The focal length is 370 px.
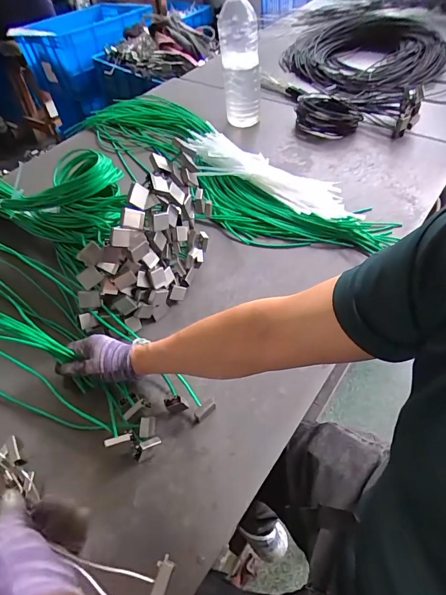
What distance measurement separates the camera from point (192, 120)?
1.058 m

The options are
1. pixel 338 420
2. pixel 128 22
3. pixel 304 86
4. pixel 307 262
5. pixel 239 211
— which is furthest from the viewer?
pixel 128 22

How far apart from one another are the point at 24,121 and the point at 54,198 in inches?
86.02

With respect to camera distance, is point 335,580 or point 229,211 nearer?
point 335,580

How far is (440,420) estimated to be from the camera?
9.83 inches

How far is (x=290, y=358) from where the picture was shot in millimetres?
399

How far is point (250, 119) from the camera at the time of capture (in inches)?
40.16

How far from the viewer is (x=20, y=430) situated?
0.571 m

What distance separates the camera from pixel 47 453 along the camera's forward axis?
1.805 ft

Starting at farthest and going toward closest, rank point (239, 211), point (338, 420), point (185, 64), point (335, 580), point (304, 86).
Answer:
1. point (185, 64)
2. point (338, 420)
3. point (304, 86)
4. point (239, 211)
5. point (335, 580)

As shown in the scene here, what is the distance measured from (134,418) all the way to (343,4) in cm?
171.6

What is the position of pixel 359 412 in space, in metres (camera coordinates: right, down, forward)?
(0.444, 0.373, 1.186)

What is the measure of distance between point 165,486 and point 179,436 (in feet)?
0.213

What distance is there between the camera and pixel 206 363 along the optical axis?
1.566 feet

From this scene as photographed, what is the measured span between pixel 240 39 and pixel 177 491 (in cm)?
99.4

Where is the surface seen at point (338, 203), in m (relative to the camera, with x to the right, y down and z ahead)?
(0.245, -0.198, 0.767)

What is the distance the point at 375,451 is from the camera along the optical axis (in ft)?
1.698

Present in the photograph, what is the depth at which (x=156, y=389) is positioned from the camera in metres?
0.584

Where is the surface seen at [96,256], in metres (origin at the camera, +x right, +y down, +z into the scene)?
(-0.188, -0.061, 0.557)

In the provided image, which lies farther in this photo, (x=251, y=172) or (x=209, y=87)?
(x=209, y=87)

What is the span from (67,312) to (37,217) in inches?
9.14

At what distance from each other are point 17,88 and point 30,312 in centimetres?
224.7

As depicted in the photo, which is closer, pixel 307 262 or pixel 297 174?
pixel 307 262
